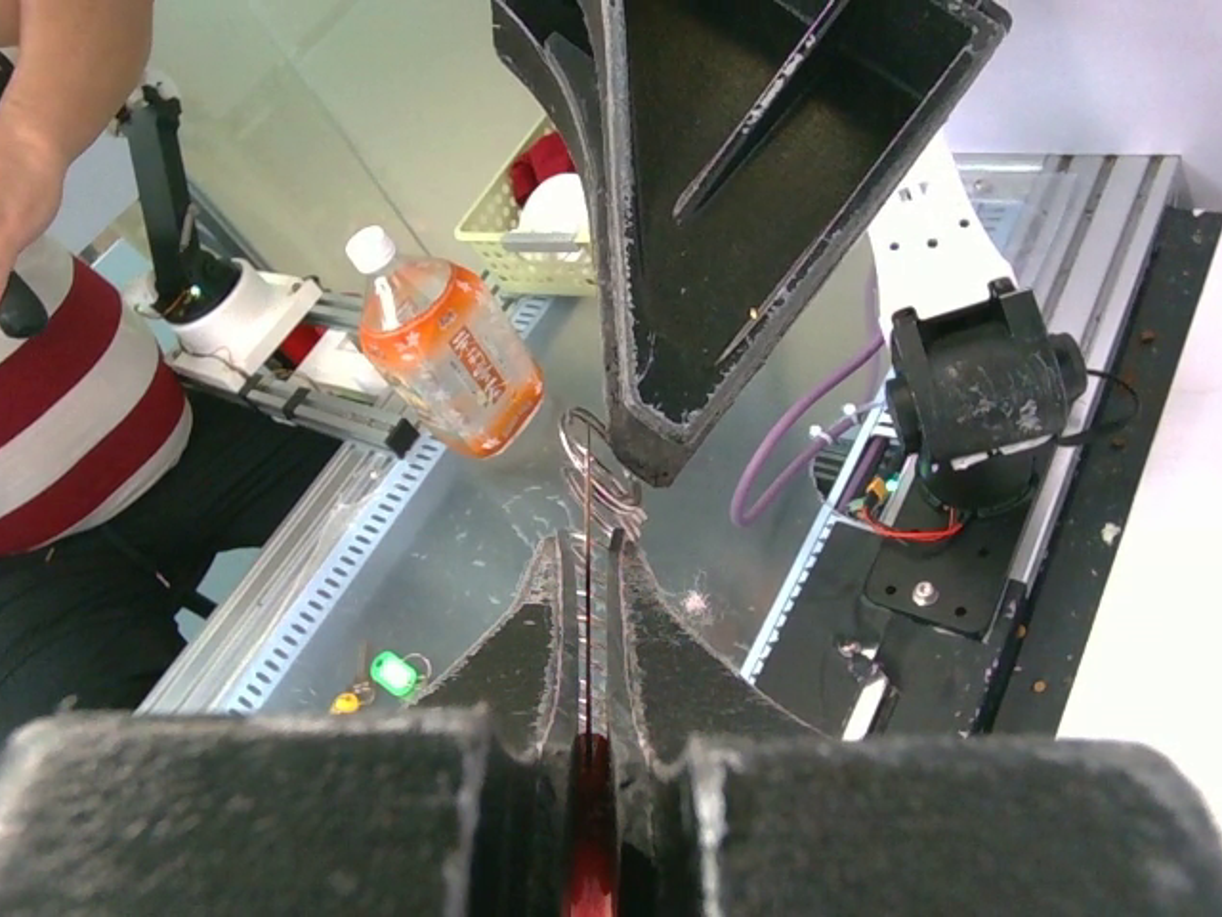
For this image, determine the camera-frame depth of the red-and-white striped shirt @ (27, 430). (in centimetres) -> about 78.0 cm
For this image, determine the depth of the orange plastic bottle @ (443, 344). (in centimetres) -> about 59.5 cm
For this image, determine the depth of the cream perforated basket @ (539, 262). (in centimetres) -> about 74.5 cm
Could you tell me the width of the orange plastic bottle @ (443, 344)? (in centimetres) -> about 9.9 cm
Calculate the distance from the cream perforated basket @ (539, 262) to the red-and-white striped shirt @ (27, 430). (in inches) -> about 20.3 in
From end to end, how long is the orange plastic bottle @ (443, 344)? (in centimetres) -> about 19.6 cm
